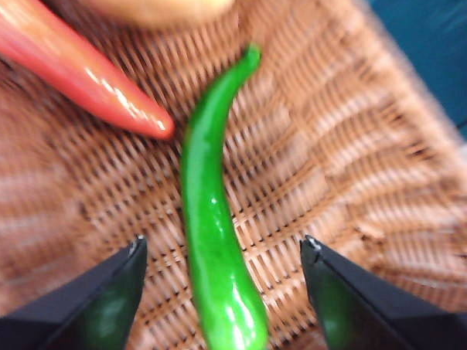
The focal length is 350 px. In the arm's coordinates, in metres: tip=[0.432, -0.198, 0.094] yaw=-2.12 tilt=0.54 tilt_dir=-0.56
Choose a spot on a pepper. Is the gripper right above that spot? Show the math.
Pepper: at (216, 255)
Going straight down, the gripper lands at: (227, 257)
Offset right in the image ≈ -0.005 m
Offset up in the image ≈ 0.001 m
Image right, in the arm's axes = (cos(yaw), sin(yaw)) = (cos(-2.12), sin(-2.12)) = (-0.522, -0.853)
Image up, in the arm's axes = (-sin(yaw), cos(yaw)) = (0.853, -0.522)
Move = offset right · image right + offset up · image up = -0.005 · (-0.522, -0.853) + 0.001 · (0.853, -0.522) = (0.003, 0.004) m
Goal = tip + move = (0.432, -0.198) + (0.003, 0.004) = (0.435, -0.194) m
Length of the move = √(0.003² + 0.004²) = 0.005 m
Lined up (within 0.02 m)? 0.005 < 0.02, so yes
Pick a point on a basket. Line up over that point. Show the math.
Basket: at (343, 185)
Going straight down, the gripper lands at: (227, 257)
Offset right in the image ≈ 0.065 m
Offset up in the image ≈ 0.037 m
Image right, in the arm's axes = (cos(yaw), sin(yaw)) = (cos(-2.12), sin(-2.12)) = (-0.522, -0.853)
Image up, in the arm's axes = (-sin(yaw), cos(yaw)) = (0.853, -0.522)
Move = offset right · image right + offset up · image up = 0.065 · (-0.522, -0.853) + 0.037 · (0.853, -0.522) = (-0.002, -0.075) m
Goal = tip + move = (0.432, -0.198) + (-0.002, -0.075) = (0.430, -0.273) m
Length of the move = √((-0.002)² + (-0.075)²) = 0.075 m
Lined up before the move (within 0.02 m)? 0.075 ≥ 0.02, so no
